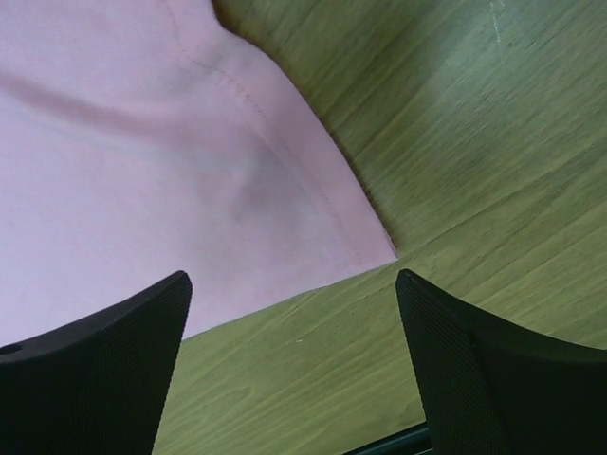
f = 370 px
* **pixel (415, 66) camera depth (inches):** 5.3
* **proximity winner pixel (329, 38) vs pixel (75, 282):** pixel (329, 38)
* **dist pixel (339, 307) to pixel (41, 63) (inches):** 7.0
